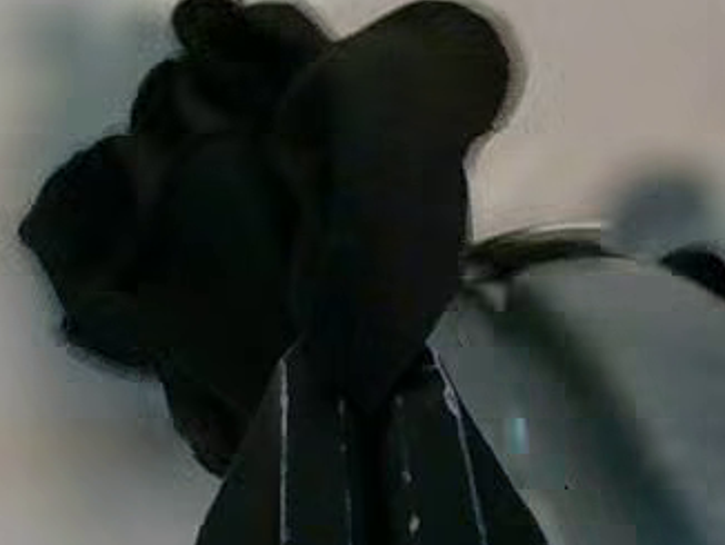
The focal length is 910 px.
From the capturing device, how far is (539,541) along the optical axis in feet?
0.250

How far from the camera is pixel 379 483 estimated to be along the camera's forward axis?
0.081 m

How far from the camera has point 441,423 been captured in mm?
83

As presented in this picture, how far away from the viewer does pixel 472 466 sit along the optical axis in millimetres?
80

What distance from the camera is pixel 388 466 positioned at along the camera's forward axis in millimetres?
81

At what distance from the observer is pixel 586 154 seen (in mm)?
659

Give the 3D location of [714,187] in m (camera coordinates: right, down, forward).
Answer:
(0.258, -0.063, 0.684)

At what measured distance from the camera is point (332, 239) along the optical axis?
0.298ft

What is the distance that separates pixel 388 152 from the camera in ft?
0.325

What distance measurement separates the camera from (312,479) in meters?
0.077
